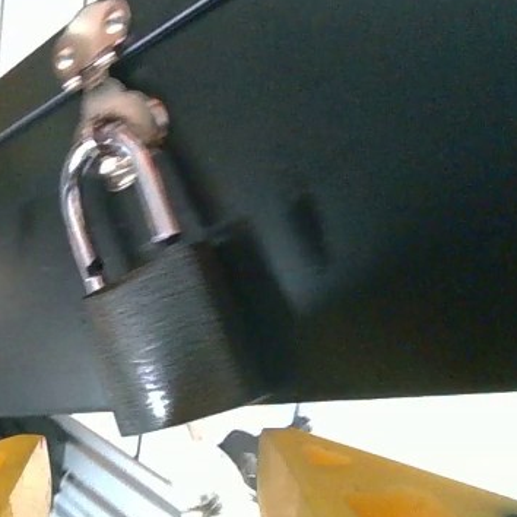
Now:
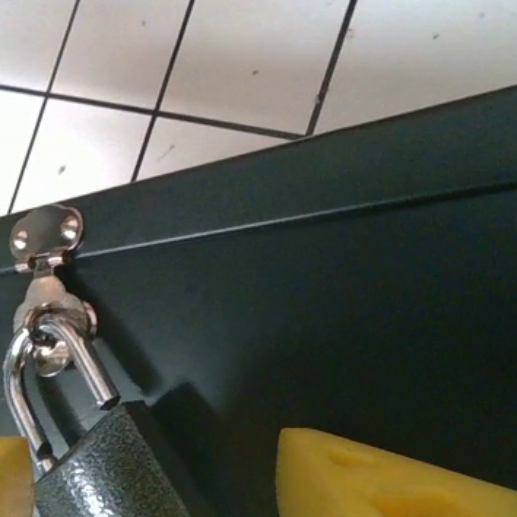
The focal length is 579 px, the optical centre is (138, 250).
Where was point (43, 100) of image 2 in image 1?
out of view
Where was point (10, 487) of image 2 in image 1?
on the gripper
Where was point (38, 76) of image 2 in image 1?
out of view
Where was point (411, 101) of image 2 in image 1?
out of view
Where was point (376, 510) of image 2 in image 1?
on the gripper
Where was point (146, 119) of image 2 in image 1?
out of view
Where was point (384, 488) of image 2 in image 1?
on the gripper
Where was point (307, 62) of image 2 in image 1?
out of view
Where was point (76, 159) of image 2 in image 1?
hidden
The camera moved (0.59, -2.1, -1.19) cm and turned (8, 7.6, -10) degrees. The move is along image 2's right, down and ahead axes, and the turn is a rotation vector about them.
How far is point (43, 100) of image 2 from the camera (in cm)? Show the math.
In image 1: out of view, so can't triangulate
Depth ≈ 41.3 cm
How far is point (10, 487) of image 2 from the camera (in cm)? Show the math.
In image 1: it moves with the camera, so can't triangulate
Depth ≈ 8.2 cm
